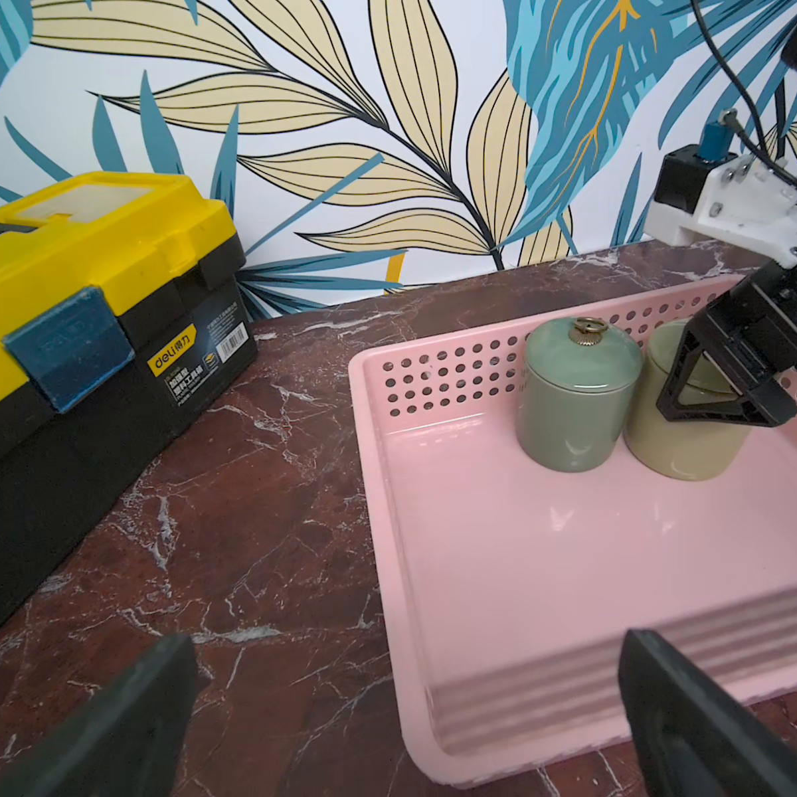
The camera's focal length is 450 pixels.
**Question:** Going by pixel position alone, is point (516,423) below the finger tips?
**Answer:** No.

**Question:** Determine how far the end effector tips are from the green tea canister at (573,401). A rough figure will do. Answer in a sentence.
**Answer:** From the end effector fingertips to the green tea canister at (573,401) it is 239 mm.

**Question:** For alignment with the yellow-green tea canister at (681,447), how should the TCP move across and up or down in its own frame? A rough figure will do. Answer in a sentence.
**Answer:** In the gripper's own frame, pointing the fingers straight at the yellow-green tea canister at (681,447) calls for a shift of 195 mm right and 85 mm down.

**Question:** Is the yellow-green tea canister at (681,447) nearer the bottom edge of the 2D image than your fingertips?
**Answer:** No.

